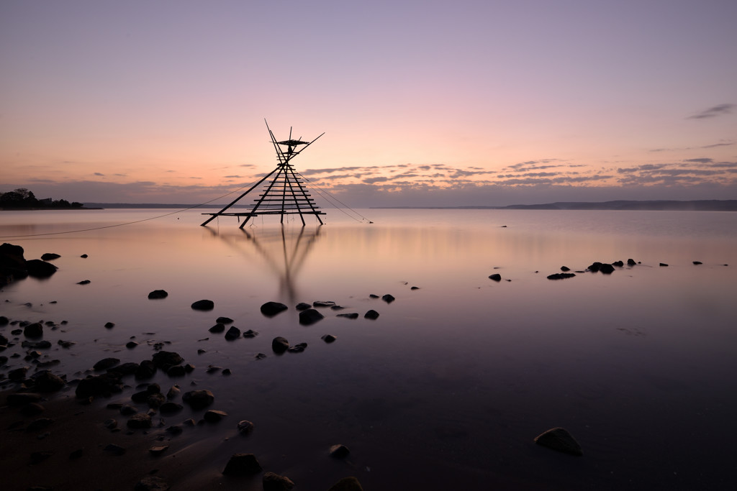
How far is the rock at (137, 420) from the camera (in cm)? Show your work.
Edge pixels: (126, 422), (151, 421)
Real span ≈ 35.0 cm
Span in pixels = √((151 − 126)² + (422 − 421)²) = 25 px
Focal length ≈ 390 px
Distance from the camera = focal length × real span ÷ span in pixels = 390 × 35.0 ÷ 25 = 546.0 cm
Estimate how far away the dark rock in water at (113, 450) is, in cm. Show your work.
Edge pixels: (105, 446), (124, 453)
Real span ≈ 26.1 cm
Span in pixels = √((124 − 105)² + (453 − 446)²) = 20 px
Distance from the camera = focal length × real span ÷ span in pixels = 390 × 26.1 ÷ 20 = 508.9 cm
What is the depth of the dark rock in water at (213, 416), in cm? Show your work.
Edge pixels: (202, 416), (226, 416)
Real span ≈ 34.8 cm
Span in pixels = 226 − 202 = 24 px
Distance from the camera = focal length × real span ÷ span in pixels = 390 × 34.8 ÷ 24 = 565.5 cm
